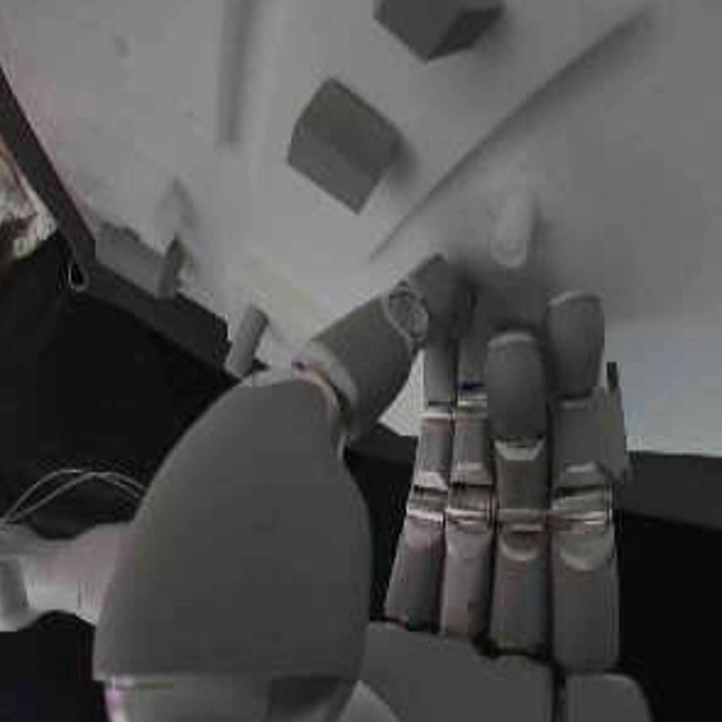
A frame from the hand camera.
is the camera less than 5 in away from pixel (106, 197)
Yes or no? no
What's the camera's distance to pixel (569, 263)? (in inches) 3.6 in
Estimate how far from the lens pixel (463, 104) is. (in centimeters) 6.5 cm
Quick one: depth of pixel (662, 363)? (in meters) 0.095 m
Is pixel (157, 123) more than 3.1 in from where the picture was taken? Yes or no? yes
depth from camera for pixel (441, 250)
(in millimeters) 117 mm
